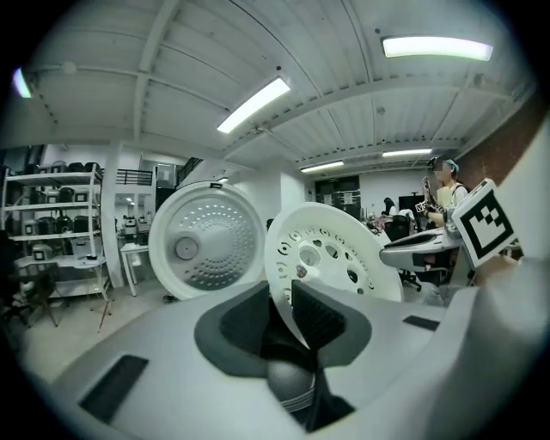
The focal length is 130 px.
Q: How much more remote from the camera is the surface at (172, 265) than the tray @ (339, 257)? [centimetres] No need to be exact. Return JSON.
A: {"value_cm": 3}
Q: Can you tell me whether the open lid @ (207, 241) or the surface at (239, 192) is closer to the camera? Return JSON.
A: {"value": "open lid @ (207, 241)"}
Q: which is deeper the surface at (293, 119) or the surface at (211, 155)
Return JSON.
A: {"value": "surface at (211, 155)"}
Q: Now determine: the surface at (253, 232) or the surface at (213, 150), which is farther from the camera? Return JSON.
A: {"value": "surface at (213, 150)"}
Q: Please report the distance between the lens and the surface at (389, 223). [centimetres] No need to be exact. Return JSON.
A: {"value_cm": 172}
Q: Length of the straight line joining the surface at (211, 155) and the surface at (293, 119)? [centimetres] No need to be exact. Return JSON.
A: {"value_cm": 215}
